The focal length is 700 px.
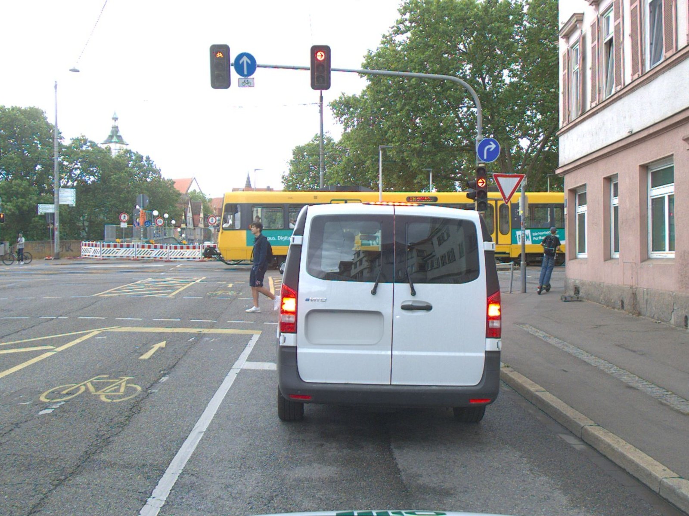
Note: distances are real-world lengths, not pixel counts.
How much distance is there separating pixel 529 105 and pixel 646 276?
40237 mm

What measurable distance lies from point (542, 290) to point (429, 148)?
2244 cm

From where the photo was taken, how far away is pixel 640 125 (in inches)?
550

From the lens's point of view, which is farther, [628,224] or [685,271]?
[628,224]

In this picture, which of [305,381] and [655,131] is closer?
[305,381]

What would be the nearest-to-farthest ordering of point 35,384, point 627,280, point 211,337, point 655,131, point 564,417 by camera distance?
point 564,417 < point 35,384 < point 211,337 < point 655,131 < point 627,280

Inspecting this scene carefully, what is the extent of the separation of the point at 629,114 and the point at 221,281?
15132 millimetres

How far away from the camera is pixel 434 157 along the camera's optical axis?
41.9m

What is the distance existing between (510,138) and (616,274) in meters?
29.3

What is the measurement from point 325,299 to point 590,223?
13.5m

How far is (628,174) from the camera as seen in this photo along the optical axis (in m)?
14.6

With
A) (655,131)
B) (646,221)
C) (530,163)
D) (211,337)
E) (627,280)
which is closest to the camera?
(211,337)

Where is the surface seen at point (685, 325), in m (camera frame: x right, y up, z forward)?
(5.94, -1.12, 12.03)

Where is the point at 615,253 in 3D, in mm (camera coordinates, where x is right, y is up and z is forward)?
(6305, 103, 16069)

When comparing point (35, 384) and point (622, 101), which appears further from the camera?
point (622, 101)

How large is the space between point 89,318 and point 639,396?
9.99 meters

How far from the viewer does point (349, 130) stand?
4516cm

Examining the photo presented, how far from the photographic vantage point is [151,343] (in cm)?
1049

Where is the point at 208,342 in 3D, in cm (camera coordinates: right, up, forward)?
(-209, -125, 1074)

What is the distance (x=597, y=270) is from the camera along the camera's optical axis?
661 inches

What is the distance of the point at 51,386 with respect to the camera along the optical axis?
7587 millimetres

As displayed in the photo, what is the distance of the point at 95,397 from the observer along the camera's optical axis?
696 centimetres

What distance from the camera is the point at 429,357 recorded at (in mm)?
5425
